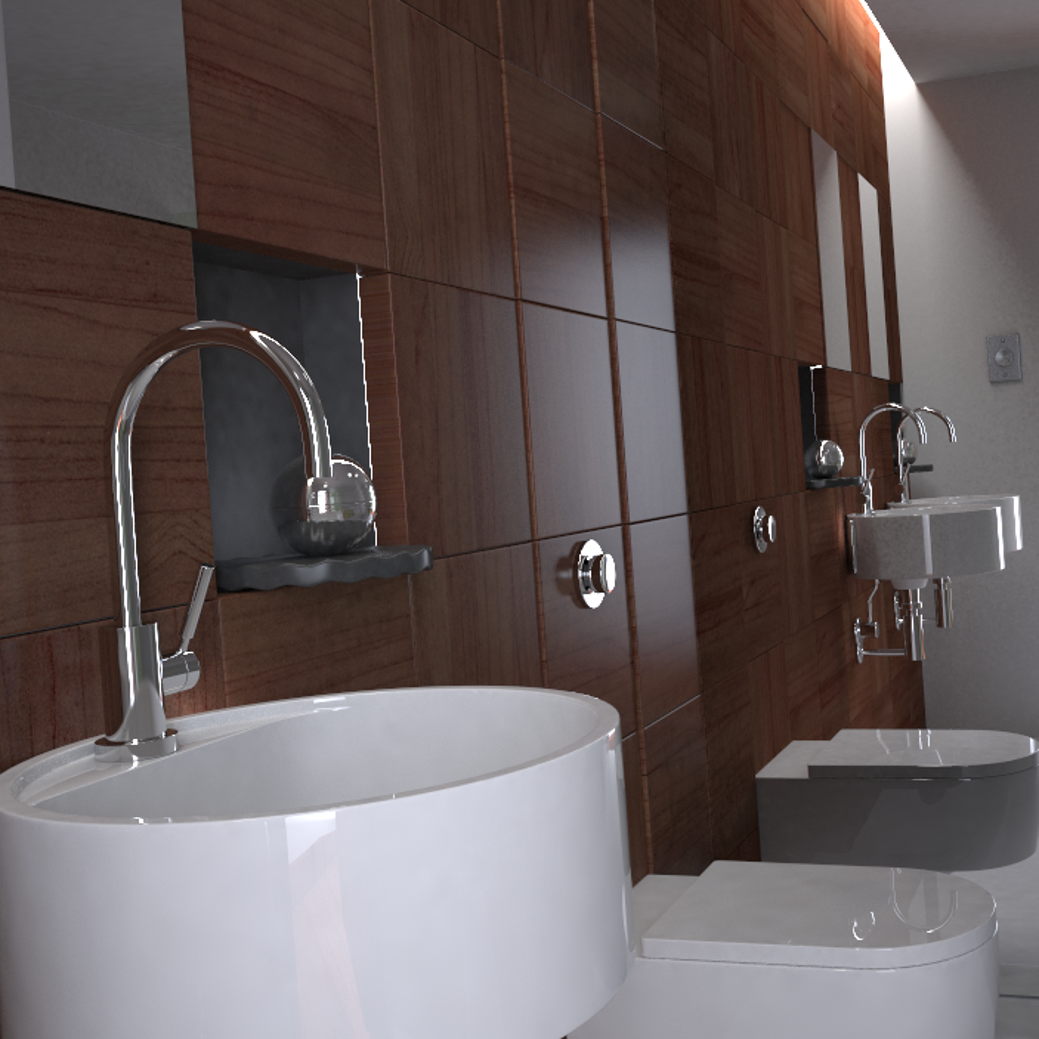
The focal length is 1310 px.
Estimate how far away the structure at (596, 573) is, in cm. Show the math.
Edges: (591, 539), (597, 608)
True size ~ 9.9 cm
Size in the image = sqrt((597 - 591)**2 + (608 - 539)**2) = 69 px
Distance from the camera = focal length * true size / size in the image = 1310 * 9.9 / 69 = 188.0 cm
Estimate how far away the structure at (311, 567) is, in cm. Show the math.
Edges: (215, 577), (432, 559)
True size ~ 21.2 cm
Size in the image = sqrt((432 - 215)**2 + (577 - 559)**2) = 218 px
Distance from the camera = focal length * true size / size in the image = 1310 * 21.2 / 218 = 127.4 cm
